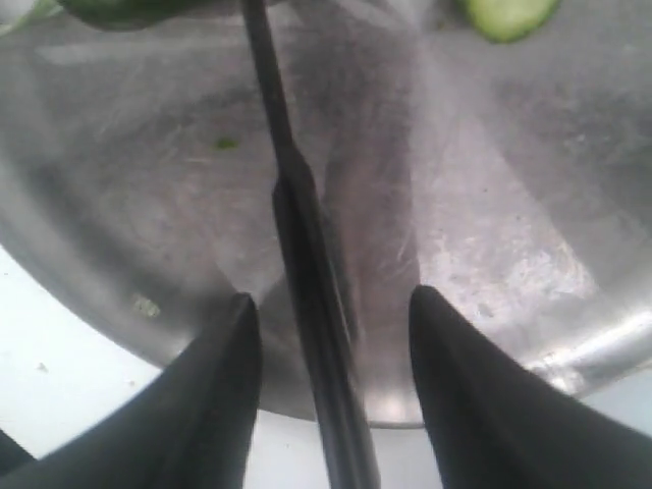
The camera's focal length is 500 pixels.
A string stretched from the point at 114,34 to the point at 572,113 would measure 12.1 cm.
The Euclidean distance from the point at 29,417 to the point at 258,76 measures 15.0 cm.
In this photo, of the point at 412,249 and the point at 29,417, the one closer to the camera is the point at 412,249.
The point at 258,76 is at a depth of 13.2 cm.
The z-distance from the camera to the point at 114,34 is 12.9 cm.
